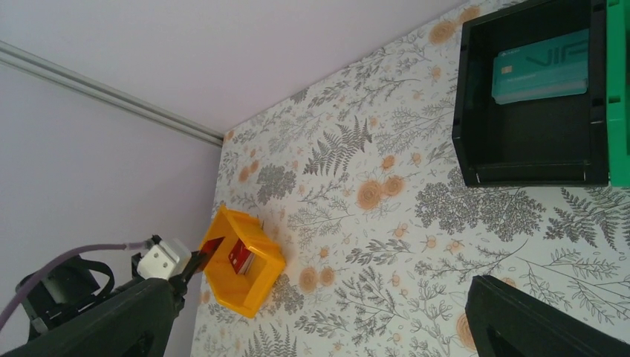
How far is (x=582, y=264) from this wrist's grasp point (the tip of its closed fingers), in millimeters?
318

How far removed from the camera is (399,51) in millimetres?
520

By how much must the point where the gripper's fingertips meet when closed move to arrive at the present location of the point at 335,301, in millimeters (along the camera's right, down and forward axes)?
(26, 144, 376)

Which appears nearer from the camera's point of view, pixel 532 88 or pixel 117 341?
pixel 117 341

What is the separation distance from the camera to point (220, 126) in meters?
0.855

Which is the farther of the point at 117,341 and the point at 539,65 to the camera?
the point at 539,65

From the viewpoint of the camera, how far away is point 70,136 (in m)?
0.645

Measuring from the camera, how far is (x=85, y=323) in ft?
0.216

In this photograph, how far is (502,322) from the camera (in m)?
0.079

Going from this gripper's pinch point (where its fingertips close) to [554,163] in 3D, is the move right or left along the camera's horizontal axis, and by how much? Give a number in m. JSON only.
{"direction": "right", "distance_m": 0.218}

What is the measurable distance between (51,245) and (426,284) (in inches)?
25.97

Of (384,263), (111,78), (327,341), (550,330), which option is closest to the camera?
(550,330)

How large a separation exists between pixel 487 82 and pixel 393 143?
14.8 centimetres

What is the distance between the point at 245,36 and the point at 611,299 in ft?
1.912

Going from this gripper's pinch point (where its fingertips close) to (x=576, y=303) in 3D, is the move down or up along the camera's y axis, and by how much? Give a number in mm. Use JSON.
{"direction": "down", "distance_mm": 78}

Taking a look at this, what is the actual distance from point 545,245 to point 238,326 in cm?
52.2

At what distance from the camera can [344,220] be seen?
50.2cm

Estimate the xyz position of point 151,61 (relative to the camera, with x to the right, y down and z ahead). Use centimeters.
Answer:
(-32.2, -23.3, 61.6)

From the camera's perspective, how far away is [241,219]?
1.993 ft

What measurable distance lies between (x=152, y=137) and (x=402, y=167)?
61.1 cm

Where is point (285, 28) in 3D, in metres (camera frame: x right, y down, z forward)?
(-0.051, -0.252, 0.526)

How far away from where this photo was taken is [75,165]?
2.102 feet

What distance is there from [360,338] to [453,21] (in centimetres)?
46.7

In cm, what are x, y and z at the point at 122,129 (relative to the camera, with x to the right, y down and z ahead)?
(-44.2, -11.9, 72.0)

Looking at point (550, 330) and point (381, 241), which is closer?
point (550, 330)

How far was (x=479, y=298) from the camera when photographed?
0.299ft

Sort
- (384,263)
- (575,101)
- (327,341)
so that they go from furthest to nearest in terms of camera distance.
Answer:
1. (327,341)
2. (384,263)
3. (575,101)
